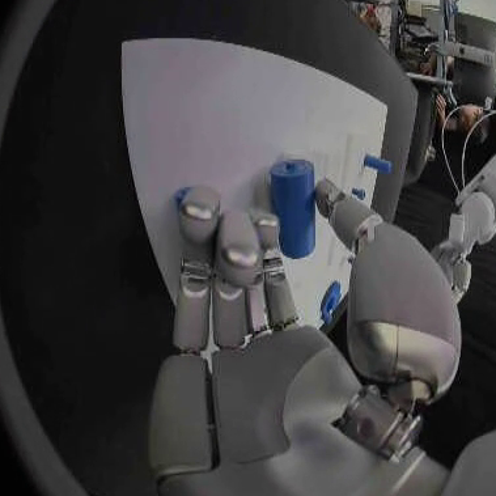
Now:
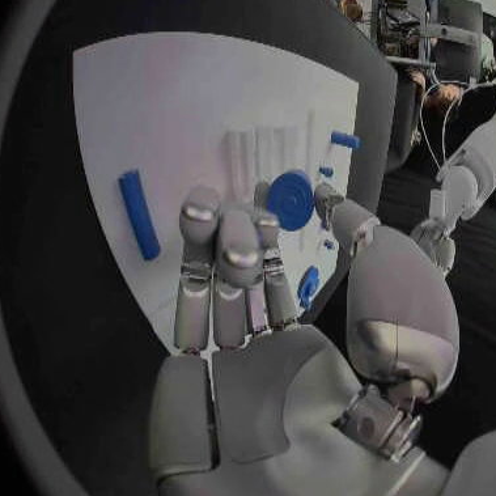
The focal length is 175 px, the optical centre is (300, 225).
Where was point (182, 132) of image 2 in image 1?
[238, 151]
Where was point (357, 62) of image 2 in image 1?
[387, 85]
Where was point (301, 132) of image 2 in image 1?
[340, 156]
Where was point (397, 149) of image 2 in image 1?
[412, 165]
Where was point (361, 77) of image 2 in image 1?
[390, 100]
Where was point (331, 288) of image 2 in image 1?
[347, 302]
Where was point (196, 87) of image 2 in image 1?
[254, 105]
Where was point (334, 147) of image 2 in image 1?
[365, 169]
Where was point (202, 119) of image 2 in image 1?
[257, 139]
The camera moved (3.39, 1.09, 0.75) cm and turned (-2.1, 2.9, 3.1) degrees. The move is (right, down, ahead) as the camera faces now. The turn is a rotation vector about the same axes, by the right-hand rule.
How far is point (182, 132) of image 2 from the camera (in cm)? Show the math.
In image 1: (238, 151)
Lens distortion: too large to triangulate
Depth by eye ≈ 10.5 cm
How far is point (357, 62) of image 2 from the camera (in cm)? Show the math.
In image 1: (387, 85)
Lens distortion: too large to triangulate
Depth by eye ≈ 26.6 cm
